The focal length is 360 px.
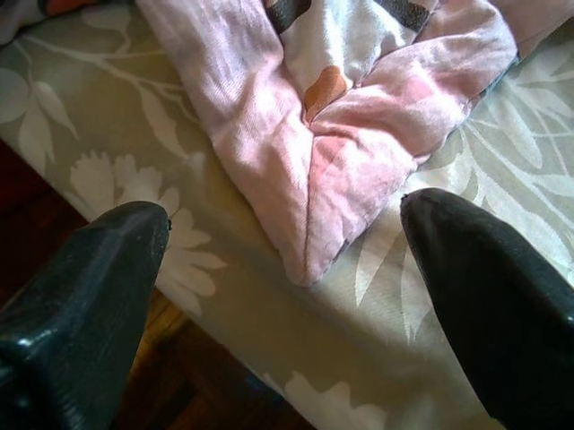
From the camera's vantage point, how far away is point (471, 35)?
0.141 metres

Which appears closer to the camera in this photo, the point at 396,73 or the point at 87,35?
the point at 396,73

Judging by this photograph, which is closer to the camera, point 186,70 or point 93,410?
point 93,410

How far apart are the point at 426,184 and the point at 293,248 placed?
57 millimetres

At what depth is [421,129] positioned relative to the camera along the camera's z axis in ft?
0.445

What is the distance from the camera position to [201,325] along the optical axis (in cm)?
17.5

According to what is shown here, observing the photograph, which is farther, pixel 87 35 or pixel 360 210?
pixel 87 35

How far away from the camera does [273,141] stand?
13.0 centimetres

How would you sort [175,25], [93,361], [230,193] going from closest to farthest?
[93,361] < [175,25] < [230,193]

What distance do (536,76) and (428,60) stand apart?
61 mm

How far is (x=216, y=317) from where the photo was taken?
0.167m

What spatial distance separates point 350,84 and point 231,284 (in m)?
0.095

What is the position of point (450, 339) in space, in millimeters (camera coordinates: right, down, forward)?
(38, 29, 81)

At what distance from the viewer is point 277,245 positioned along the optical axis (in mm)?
132

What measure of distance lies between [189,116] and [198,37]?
36 millimetres

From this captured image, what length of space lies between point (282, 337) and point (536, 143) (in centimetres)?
13.7

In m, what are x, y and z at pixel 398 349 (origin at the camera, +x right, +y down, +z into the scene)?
(0.041, 0.050, 0.129)

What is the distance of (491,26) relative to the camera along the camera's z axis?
0.463ft

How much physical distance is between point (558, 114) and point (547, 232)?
0.191 ft

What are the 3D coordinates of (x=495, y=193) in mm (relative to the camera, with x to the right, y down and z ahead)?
(84, -8, 142)

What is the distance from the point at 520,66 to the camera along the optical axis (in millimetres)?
158

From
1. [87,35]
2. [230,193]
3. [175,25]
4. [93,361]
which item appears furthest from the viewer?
[87,35]

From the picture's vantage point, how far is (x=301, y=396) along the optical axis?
0.158m
